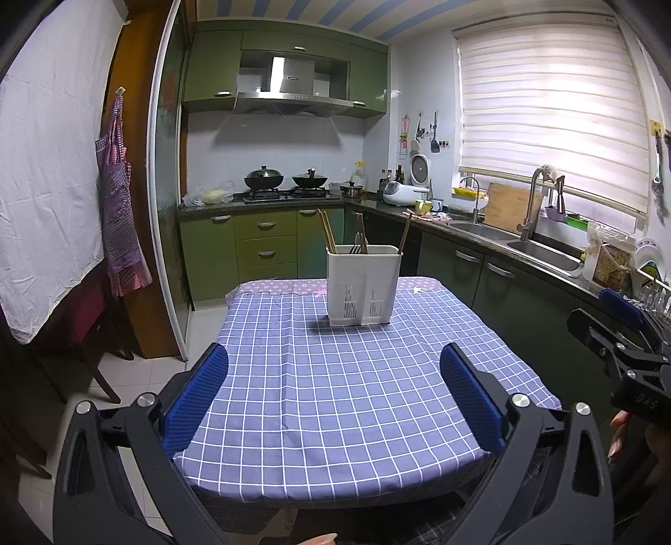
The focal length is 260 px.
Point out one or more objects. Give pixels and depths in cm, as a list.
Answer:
- purple checked tablecloth (336, 377): 39.3 cm
- white slotted plastic utensil caddy (363, 285): 49.7 cm

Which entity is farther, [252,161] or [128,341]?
[252,161]

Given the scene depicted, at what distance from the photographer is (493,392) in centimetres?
7.0

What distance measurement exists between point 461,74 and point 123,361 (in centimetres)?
311.0

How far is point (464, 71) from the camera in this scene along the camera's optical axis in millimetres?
1287

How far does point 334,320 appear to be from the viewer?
525mm

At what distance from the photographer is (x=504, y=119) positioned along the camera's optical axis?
1.167 m

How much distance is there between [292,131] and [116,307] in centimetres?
202.4

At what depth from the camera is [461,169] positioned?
1.601m

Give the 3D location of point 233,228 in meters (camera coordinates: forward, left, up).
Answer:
(1.728, 0.711, 0.334)

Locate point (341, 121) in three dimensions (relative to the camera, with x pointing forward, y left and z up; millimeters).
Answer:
(2255, -84, 1529)

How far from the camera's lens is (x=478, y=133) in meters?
1.396

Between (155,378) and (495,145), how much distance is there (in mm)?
2542

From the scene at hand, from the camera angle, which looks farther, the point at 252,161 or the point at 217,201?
the point at 252,161

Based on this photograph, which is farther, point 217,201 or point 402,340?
point 217,201

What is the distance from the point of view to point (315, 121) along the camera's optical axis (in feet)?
7.091

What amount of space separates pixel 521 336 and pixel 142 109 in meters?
1.950

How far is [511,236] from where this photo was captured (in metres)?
1.146
